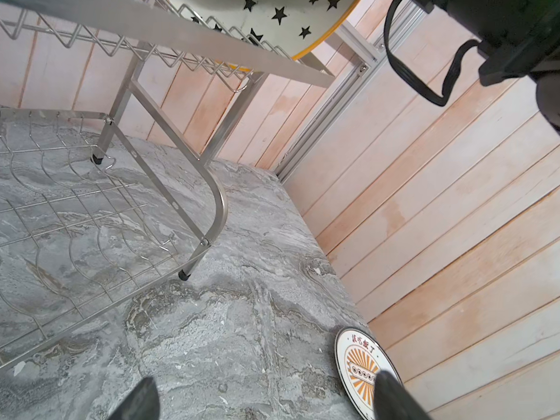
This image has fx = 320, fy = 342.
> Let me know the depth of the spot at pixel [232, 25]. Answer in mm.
303
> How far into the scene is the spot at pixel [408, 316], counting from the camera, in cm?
70.7
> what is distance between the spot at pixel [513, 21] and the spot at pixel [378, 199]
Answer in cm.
61.2
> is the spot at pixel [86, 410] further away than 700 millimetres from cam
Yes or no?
No
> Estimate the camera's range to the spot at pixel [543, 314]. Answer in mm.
576
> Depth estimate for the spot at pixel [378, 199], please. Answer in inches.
29.8
